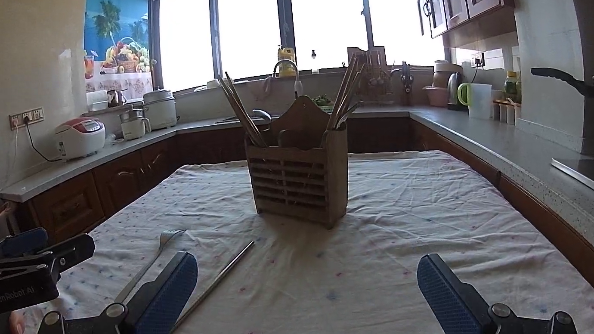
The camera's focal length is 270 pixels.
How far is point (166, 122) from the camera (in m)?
1.783
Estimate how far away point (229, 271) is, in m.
0.291
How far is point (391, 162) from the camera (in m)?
0.632
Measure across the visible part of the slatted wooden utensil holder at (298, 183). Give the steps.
Physical size ~ 15.5 cm
Edges: (252, 189), (347, 174)
Apparent size = sqrt((347 - 252)**2 + (189 - 174)**2) = 96 px
